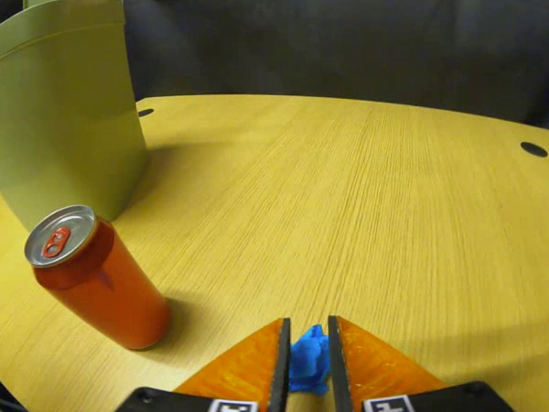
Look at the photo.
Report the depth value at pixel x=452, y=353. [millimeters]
162mm

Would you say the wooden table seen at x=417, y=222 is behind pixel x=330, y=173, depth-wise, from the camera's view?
No

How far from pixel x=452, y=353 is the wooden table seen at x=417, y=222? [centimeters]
16.1cm

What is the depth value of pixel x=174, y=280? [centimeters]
25.2cm

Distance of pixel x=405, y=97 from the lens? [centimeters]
53.5cm

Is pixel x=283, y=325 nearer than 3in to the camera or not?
No

